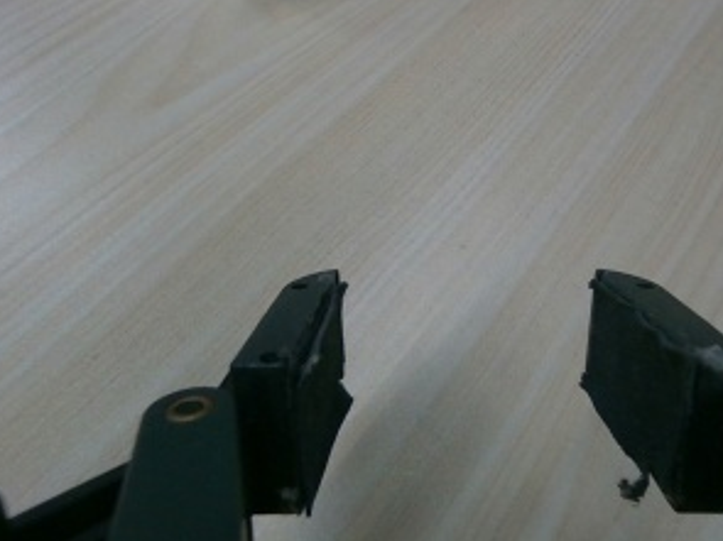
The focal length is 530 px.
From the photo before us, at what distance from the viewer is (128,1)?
21.6cm

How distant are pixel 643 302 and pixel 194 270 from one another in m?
0.118

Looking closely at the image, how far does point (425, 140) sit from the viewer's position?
17.2 cm

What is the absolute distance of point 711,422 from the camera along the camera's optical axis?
0.065 meters

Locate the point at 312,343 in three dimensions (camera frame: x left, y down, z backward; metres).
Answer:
(0.007, 0.011, -0.082)

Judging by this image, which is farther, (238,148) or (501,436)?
(238,148)

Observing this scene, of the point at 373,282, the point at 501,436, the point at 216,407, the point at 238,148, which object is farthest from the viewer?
the point at 238,148

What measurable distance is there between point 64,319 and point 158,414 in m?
0.096

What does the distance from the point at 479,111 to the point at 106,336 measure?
0.429 ft

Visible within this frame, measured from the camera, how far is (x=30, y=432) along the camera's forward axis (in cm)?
13.6

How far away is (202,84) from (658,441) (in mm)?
178

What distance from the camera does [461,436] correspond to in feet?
0.416

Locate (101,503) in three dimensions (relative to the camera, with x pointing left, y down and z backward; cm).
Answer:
(3.1, 2.8, -6.8)

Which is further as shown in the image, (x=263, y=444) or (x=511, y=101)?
(x=511, y=101)

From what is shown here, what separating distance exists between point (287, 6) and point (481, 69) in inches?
3.17

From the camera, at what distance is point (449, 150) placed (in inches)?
6.67

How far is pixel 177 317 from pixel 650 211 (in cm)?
14.1

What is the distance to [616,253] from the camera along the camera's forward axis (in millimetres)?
149

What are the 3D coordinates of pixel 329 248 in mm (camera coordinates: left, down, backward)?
(9, -6, -155)

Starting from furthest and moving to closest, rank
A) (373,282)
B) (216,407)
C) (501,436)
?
(373,282) > (501,436) > (216,407)

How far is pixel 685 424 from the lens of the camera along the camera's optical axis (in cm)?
6.7

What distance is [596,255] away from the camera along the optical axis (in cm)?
14.8

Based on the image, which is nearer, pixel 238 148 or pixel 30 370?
pixel 30 370
